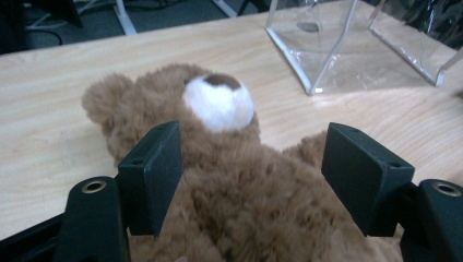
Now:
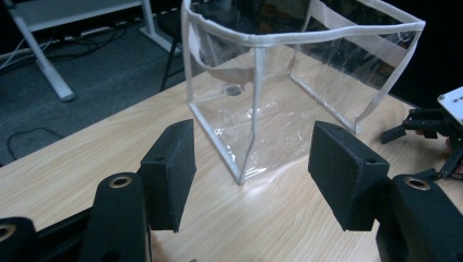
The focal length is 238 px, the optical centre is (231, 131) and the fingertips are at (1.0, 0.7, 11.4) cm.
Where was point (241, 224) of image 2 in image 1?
[306, 123]
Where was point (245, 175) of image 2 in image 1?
[314, 89]
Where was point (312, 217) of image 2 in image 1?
[382, 133]
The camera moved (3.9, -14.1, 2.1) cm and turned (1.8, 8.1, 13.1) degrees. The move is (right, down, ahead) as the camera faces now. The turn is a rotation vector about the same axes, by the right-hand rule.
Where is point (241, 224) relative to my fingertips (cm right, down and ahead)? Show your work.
In image 1: (306, 123)
Lens distortion: small
Without the rotation = (306, 123) rotated by (-1.8, -8.1, -13.1) degrees = (268, 118)
Disparity in y = 118 - 224 = -106 px
Pixels from centre = 118 - 131 = -13 px
Depth = (focal length × move down - pixels from centre × move ahead) / disparity = (238 × (-14.1) - (-13) × 2.1) / (-106) = (-3355.8 - (-27.3)) / (-106) = -3328.5 / (-106) = 31.4 cm
Right of the camera = (x - centre x) × depth / focal length = (241 - 231) × 31.4 / 238 = 1.3 cm
Down from the camera = (y - centre y) × depth / focal length = (224 - 131) × 31.4 / 238 = 12.3 cm
From the fingertips = (right, down, depth) - fingertips = (1.3, 12.3, 31.4) - (1.0, 0.7, 11.4) = (0.3, 11.6, 20.0) cm
Is that point where the fingertips would close? no
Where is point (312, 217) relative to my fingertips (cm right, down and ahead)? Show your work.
In image 1: (382, 133)
Lens distortion: small
Without the rotation = (382, 133) rotated by (-1.8, -8.1, -13.1) degrees = (336, 112)
Disparity in y = 112 - 217 = -105 px
Pixels from centre = 112 - 131 = -19 px
Depth = (focal length × move down - pixels from centre × move ahead) / disparity = (238 × (-14.1) - (-19) × 2.1) / (-105) = (-3355.8 - (-39.9)) / (-105) = -3315.9 / (-105) = 31.6 cm
Right of the camera ≈ 10.9 cm
Down from the camera ≈ 11.5 cm
From the fingertips = (right, down, depth) - fingertips = (10.9, 11.5, 31.6) - (1.0, 0.7, 11.4) = (9.9, 10.8, 20.2) cm
Is that point where the fingertips would close? no
